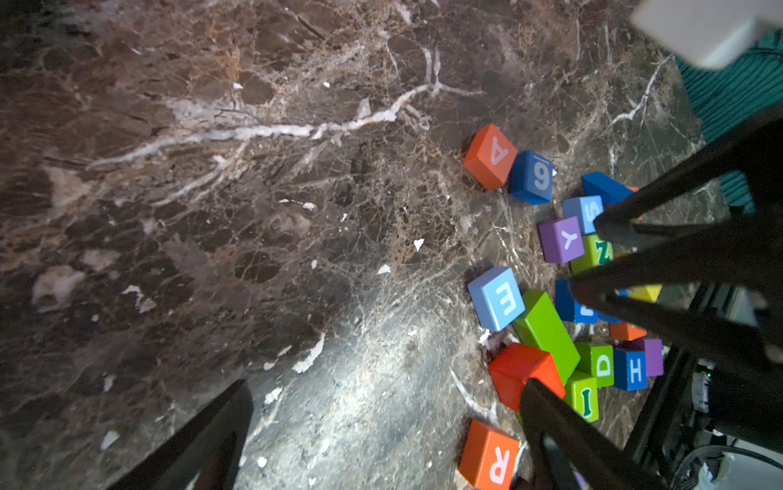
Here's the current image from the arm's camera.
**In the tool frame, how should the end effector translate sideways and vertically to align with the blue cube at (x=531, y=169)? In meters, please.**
Right: 0.108 meters; up: 0.039 meters.

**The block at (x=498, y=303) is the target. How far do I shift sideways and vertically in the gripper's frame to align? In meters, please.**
Right: 0.073 meters; down: 0.027 meters.

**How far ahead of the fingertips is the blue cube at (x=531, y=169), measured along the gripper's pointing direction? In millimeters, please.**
138 millimeters.

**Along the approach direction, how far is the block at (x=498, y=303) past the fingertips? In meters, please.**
0.077 meters.

